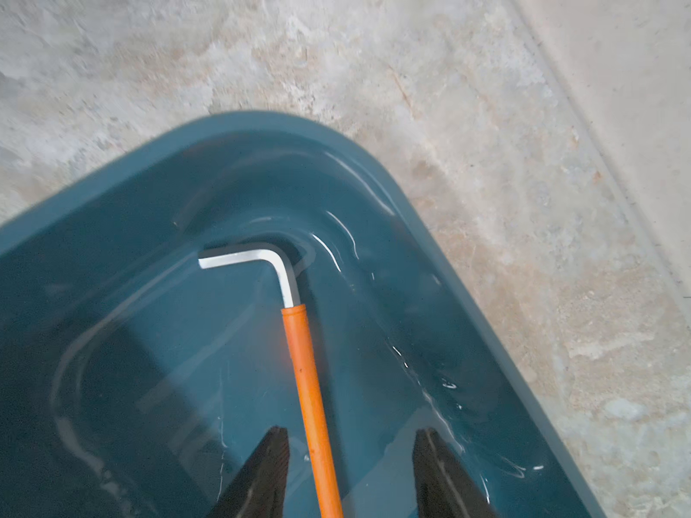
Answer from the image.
How far in the gripper's pointing direction does the orange-sleeved hex key lie beyond the fingertips? I need it in centimetres. About 5.9 cm.
How far should the hand move laterally to line up with the orange-sleeved hex key? I need it in centimetres. 5.4 cm left.
